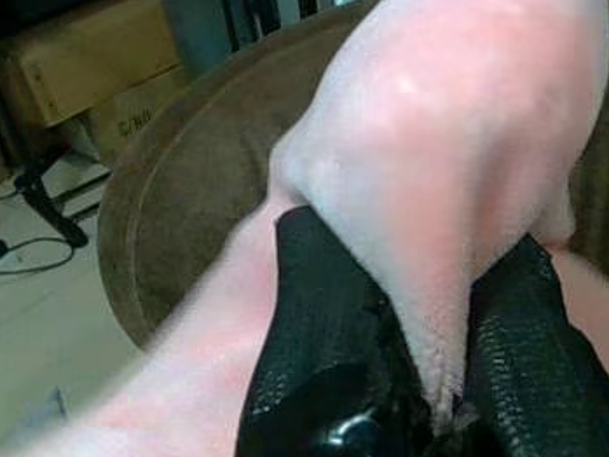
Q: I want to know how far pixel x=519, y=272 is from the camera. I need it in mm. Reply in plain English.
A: The camera is separated from pixel x=519, y=272 by 70 mm.
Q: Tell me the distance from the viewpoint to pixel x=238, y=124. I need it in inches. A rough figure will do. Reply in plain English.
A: Seen from the camera, pixel x=238, y=124 lies at a depth of 29 in.
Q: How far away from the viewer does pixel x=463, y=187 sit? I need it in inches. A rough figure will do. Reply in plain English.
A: The camera is separated from pixel x=463, y=187 by 3 in.
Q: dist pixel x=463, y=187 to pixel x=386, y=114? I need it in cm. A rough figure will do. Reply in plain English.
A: distance from pixel x=463, y=187 to pixel x=386, y=114 is roughly 1 cm
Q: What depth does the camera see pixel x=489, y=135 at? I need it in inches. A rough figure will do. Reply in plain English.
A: Pixel x=489, y=135 is at a depth of 3 in.
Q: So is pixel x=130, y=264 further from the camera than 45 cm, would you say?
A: Yes.
